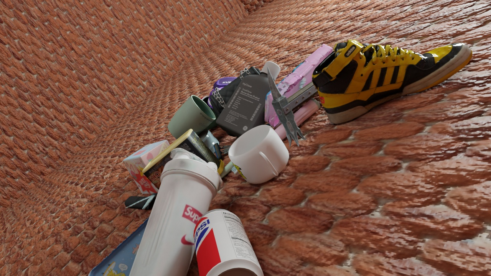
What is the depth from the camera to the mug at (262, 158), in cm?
61.1
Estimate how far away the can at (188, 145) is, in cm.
71.2
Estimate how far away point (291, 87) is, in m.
0.714
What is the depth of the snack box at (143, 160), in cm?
80.1
